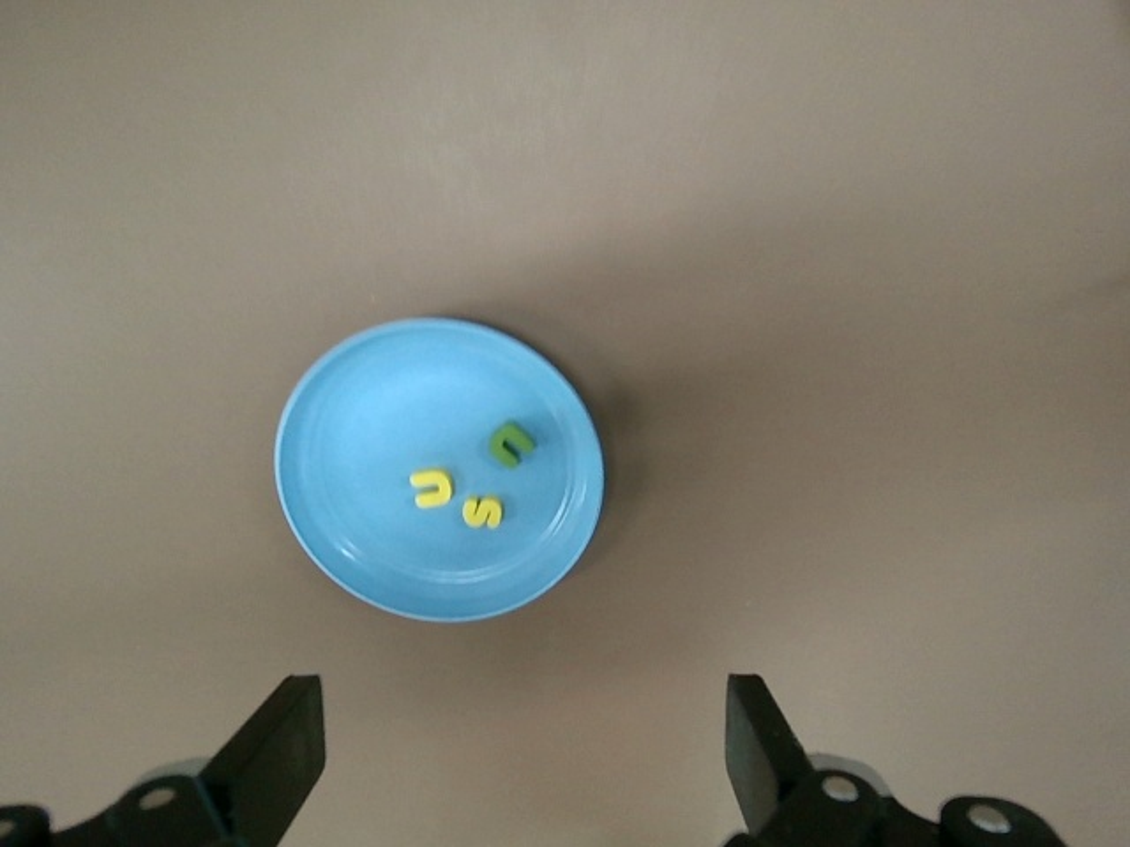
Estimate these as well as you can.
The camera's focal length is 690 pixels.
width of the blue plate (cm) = 20
